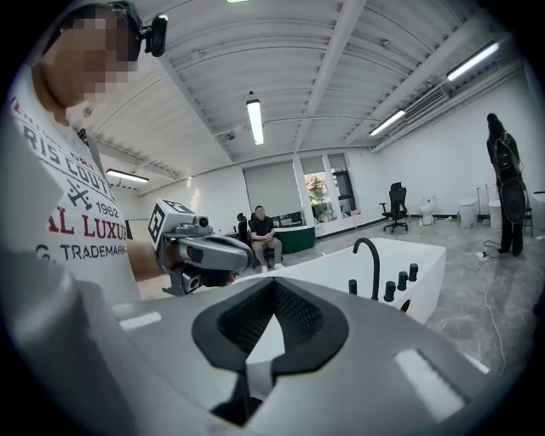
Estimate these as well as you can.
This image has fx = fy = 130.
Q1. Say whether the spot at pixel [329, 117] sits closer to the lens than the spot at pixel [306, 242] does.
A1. Yes

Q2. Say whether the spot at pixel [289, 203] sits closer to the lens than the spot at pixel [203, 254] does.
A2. No

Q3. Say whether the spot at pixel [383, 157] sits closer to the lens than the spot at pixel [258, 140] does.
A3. No

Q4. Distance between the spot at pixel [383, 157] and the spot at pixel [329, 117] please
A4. Around 2.99 m, point to point.

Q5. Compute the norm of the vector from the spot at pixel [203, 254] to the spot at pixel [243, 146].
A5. About 3.42 m.

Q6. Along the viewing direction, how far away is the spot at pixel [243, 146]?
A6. 2.95 m from the camera.

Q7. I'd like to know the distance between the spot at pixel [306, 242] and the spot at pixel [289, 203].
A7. Around 1.29 m, point to point.

